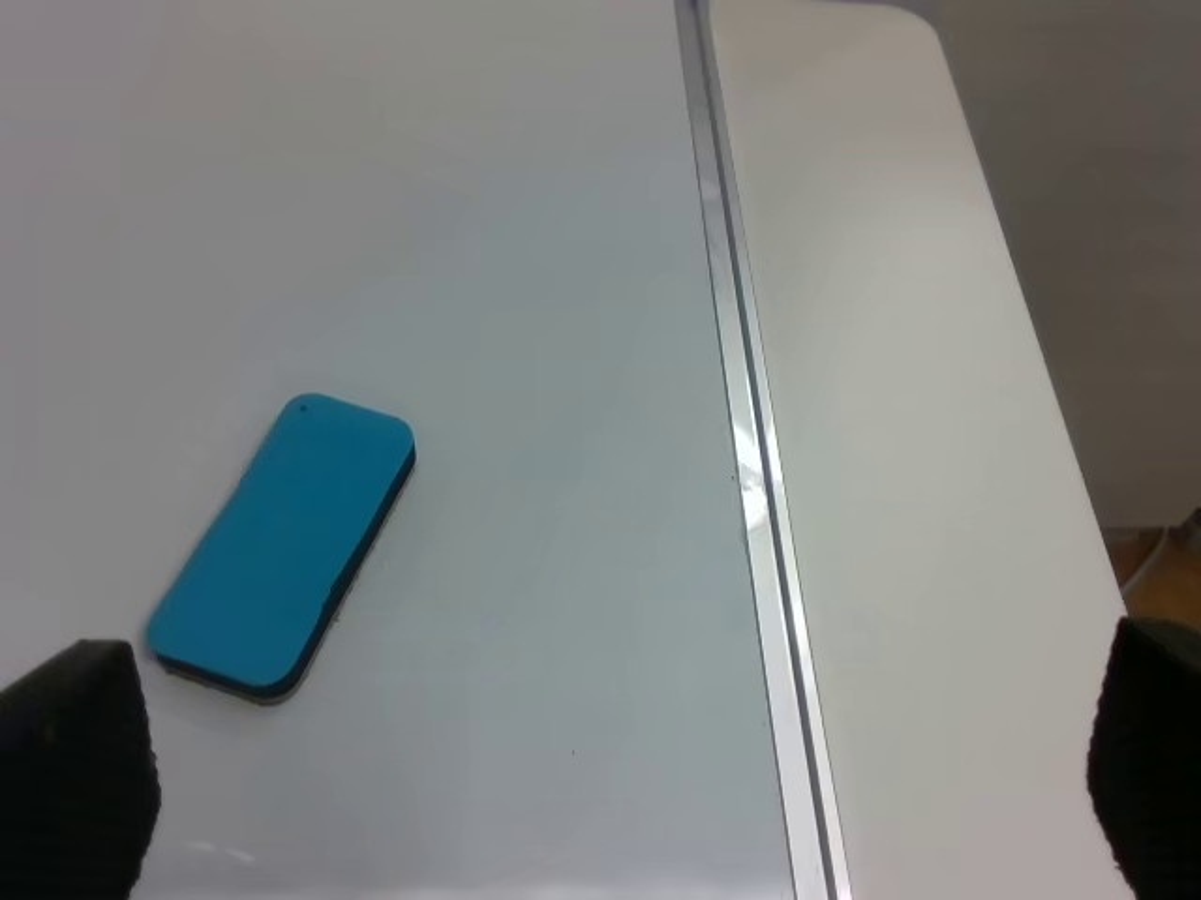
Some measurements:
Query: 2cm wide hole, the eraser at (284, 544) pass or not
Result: no
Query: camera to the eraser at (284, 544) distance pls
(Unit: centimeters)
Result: I'd say 37.7cm.
